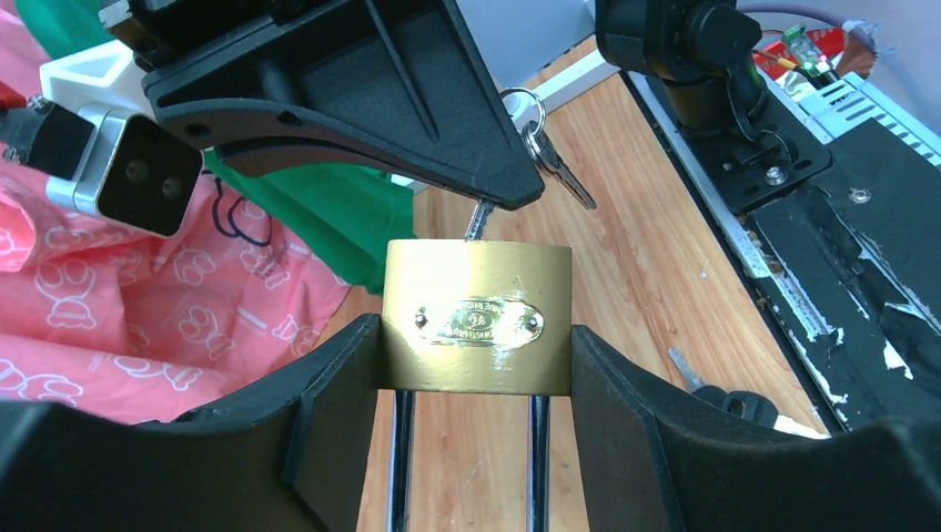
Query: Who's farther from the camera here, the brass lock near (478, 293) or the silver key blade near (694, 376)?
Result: the silver key blade
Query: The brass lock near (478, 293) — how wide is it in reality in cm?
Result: 5.5 cm
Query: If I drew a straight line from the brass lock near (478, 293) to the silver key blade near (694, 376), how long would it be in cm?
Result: 22.9 cm
